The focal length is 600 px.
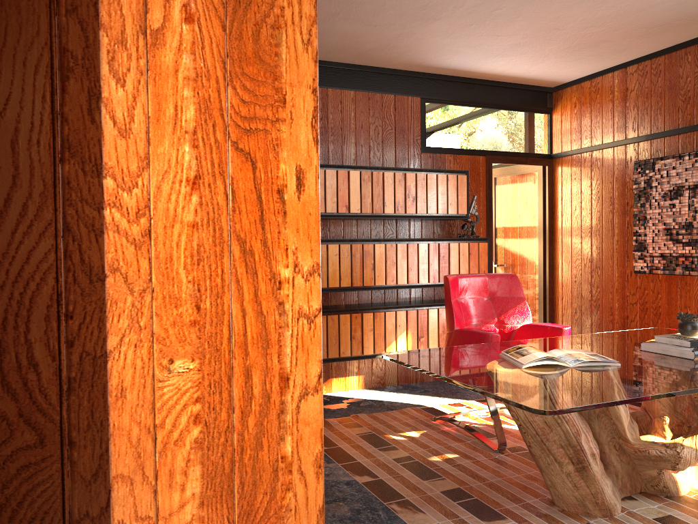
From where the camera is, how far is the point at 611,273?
4995 millimetres

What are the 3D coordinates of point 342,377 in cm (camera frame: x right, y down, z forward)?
(-5, 91, 478)

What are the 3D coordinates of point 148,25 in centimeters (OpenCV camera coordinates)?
(-30, -35, 89)

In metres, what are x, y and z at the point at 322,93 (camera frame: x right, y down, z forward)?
(-0.21, -1.30, 4.67)

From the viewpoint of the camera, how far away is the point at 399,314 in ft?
15.2

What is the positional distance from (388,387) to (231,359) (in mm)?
4066

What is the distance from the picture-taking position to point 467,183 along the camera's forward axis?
4.87 meters

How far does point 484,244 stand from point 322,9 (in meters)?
2.26

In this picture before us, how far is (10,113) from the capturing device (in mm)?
824

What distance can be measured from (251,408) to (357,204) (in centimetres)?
356

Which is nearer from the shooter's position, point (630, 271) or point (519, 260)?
point (630, 271)

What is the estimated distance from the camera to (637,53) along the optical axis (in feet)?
15.0

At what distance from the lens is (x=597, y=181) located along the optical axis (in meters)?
5.11

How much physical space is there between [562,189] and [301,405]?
4990 mm

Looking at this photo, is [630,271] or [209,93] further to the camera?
[630,271]

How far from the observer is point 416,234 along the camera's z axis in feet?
16.5

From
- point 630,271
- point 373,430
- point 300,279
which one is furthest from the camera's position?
point 630,271

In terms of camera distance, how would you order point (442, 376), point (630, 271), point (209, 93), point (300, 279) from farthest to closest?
point (630, 271) > point (442, 376) > point (300, 279) > point (209, 93)

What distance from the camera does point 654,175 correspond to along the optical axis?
4.51 metres

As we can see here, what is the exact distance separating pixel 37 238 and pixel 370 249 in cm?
372

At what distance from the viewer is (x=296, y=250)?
3.26ft

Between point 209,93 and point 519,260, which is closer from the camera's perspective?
point 209,93

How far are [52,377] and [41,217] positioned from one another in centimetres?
22
